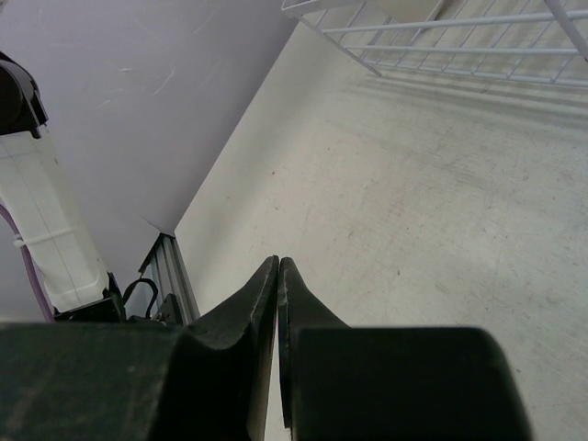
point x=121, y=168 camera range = 0.672 metres
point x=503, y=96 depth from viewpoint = 0.251 metres
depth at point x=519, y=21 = 0.170 metres
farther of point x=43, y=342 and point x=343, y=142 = Point x=343, y=142
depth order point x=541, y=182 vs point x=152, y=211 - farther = Point x=152, y=211
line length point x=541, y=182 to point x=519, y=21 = 0.088 metres
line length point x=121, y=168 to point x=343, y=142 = 0.474 metres
